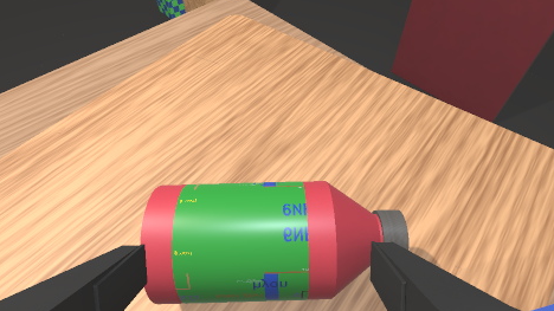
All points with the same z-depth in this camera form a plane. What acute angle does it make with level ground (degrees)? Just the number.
39

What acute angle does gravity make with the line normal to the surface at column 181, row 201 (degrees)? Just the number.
14

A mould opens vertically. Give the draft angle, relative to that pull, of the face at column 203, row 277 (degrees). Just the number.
33

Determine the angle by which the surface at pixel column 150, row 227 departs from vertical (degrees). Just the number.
78

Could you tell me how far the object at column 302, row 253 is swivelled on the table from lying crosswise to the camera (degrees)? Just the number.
1

